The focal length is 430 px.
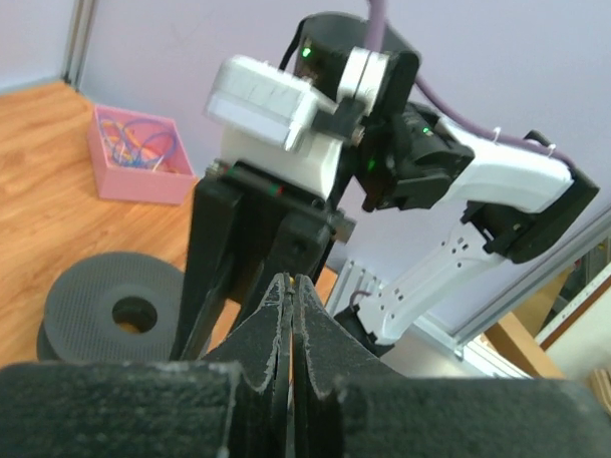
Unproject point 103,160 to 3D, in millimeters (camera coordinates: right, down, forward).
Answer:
(-327, -111, 693)

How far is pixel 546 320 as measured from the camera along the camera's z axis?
262.2 cm

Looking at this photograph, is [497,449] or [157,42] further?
[157,42]

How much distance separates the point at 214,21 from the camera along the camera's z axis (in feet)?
2.63

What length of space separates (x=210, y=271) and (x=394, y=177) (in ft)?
0.47

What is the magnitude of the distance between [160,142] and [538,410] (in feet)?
2.96

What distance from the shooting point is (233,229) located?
0.21 metres

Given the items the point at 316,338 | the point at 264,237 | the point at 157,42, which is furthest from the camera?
the point at 157,42

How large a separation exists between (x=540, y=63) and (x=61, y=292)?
2.408 feet

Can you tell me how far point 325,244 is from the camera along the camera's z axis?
0.684ft

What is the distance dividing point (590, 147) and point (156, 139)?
2.519 feet

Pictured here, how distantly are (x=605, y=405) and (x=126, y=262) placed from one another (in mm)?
2244

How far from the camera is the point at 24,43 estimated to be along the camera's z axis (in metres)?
0.79

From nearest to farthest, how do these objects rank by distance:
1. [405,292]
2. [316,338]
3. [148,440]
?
[148,440] < [316,338] < [405,292]

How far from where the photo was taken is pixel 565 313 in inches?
91.91

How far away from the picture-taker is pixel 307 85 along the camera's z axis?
0.548ft

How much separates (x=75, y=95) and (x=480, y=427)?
1.02 metres

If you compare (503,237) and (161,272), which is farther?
(161,272)

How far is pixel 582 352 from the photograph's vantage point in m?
2.29

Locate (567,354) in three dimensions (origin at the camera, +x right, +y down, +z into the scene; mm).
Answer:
(1399, 671, 2327)

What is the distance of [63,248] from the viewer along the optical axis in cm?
61.7

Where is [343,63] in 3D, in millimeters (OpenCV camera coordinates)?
(19, -85, 223)

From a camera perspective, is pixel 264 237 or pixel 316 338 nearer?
pixel 316 338
